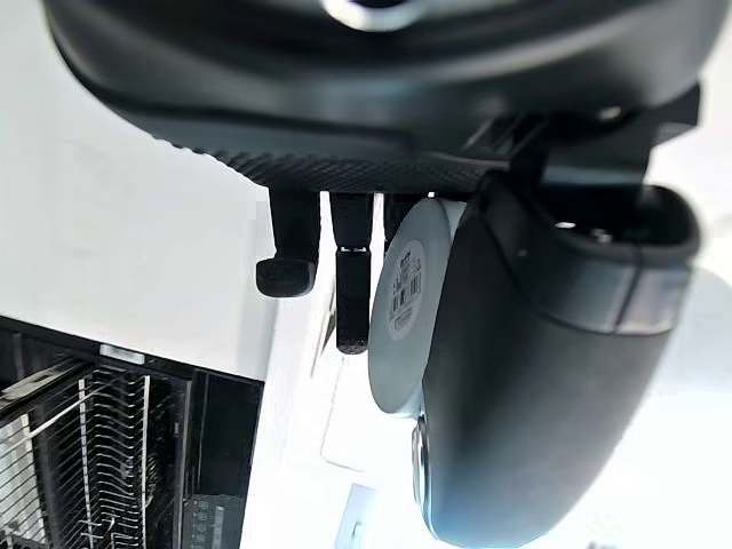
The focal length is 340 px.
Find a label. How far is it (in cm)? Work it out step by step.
Position in the image: (407, 279)
Opposite edges: (398, 338), (414, 240)
Size in pixels = sqrt((414 - 398)^2 + (338 - 240)^2) = 99 px
True size ≈ 3.0 cm
Distance = focal length * true size / size in pixels = 340 * 3.0 / 99 = 10.3 cm
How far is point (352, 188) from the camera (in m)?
0.106
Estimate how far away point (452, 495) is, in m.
0.065
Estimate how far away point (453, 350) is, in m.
0.061
